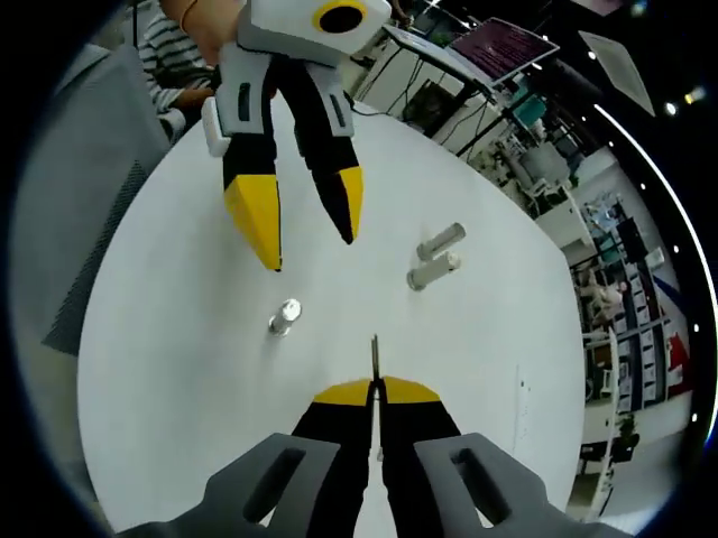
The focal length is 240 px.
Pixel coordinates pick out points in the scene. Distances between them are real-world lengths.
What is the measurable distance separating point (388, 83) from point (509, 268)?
5.689ft

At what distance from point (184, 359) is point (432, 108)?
2640 mm

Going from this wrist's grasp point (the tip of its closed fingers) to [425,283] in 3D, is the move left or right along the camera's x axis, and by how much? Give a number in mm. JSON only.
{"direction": "right", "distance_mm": 57}

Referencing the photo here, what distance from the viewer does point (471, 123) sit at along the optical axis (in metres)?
1.537

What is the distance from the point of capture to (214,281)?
0.169 metres

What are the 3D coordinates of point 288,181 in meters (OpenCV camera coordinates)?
(-0.091, -0.104, 0.241)

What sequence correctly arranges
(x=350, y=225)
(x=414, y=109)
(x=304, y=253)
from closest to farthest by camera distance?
1. (x=350, y=225)
2. (x=304, y=253)
3. (x=414, y=109)

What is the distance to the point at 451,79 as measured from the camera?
125.9 centimetres

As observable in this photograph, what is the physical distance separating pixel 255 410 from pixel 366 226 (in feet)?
0.717

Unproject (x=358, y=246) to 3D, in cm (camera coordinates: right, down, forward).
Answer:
(-1.3, -3.0, 25.4)

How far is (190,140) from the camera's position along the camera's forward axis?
0.192 m

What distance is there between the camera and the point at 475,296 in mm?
322

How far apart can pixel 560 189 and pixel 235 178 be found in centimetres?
377.2

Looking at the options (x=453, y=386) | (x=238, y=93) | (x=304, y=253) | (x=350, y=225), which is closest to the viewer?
(x=238, y=93)

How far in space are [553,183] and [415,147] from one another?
257.9cm

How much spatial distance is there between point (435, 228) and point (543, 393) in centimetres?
41.0

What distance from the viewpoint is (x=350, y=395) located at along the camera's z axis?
0.090 meters

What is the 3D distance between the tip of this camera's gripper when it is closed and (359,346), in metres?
0.088

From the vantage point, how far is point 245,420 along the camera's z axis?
0.461 ft

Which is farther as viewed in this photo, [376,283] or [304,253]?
[376,283]

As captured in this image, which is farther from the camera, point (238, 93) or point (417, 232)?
point (417, 232)

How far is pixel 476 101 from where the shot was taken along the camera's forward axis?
137.9 centimetres

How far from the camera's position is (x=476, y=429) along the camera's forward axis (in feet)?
0.784

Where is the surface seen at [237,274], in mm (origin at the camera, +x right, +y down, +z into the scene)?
(-114, 0, 182)

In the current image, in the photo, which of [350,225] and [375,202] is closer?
[350,225]

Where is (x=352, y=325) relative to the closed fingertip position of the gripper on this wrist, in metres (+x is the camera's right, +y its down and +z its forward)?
(-0.020, -0.014, 0.092)

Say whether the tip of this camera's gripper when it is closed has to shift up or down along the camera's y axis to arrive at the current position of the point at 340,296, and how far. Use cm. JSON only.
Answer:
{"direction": "up", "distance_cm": 4.1}
